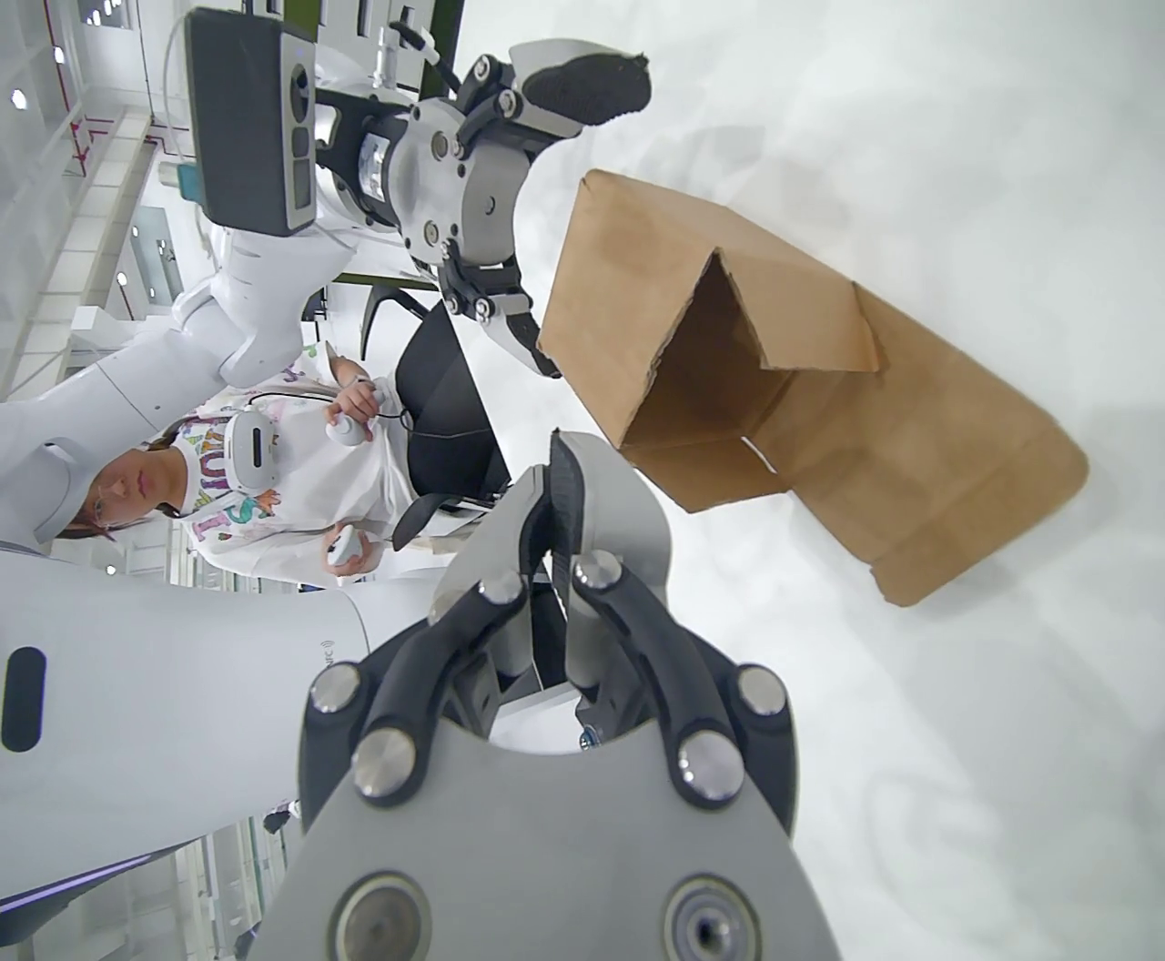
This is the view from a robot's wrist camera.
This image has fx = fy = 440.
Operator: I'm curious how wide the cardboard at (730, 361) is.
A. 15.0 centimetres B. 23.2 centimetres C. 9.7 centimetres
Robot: C
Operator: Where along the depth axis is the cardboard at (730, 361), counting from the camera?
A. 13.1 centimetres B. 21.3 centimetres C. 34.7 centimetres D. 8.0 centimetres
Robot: B
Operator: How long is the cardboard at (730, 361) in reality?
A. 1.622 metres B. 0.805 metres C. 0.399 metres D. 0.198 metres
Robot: D
